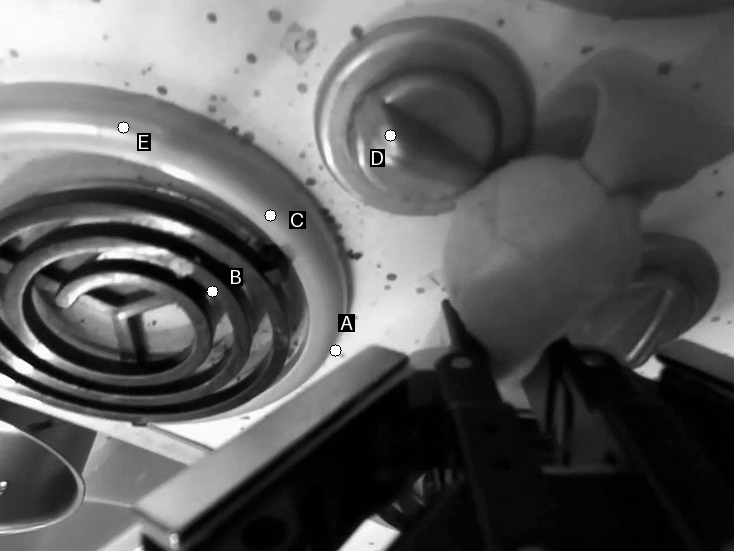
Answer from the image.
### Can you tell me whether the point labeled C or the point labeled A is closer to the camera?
the point labeled C

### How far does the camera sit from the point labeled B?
about 0.167 meters

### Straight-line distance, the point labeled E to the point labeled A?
about 0.105 meters

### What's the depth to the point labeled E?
about 0.141 meters

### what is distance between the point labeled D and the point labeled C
about 0.039 meters

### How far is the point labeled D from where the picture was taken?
about 0.138 meters

